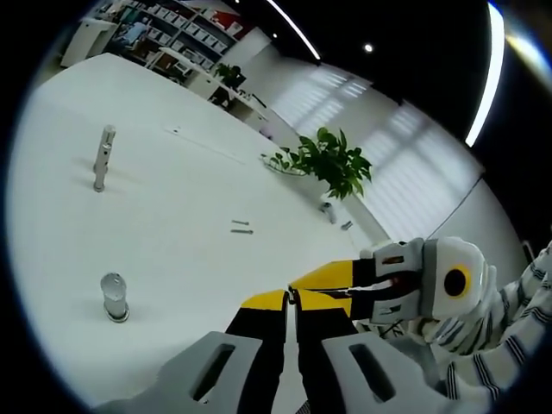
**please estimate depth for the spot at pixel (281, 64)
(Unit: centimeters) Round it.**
About 391 centimeters.

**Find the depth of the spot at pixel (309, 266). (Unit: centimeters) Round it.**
About 42 centimeters.

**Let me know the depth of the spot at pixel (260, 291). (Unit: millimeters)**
About 254 millimeters.

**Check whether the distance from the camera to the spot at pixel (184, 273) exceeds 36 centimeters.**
No.

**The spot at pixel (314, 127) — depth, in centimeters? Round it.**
About 300 centimeters.

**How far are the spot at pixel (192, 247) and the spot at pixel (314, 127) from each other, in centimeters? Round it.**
About 323 centimeters.

